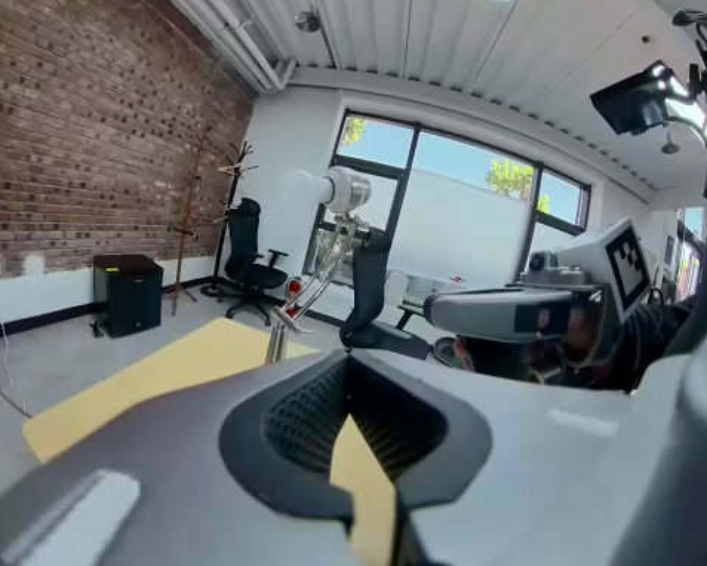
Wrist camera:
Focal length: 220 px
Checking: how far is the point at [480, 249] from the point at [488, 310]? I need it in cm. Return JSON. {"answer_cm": 284.1}
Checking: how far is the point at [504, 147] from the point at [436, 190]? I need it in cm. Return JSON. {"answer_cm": 107.4}
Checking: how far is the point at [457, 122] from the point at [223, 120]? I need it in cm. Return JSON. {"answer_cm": 265.2}
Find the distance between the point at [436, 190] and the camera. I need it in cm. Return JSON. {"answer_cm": 244.6}
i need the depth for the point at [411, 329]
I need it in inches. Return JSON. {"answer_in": 102.2}
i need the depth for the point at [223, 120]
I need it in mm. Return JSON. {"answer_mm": 1834}
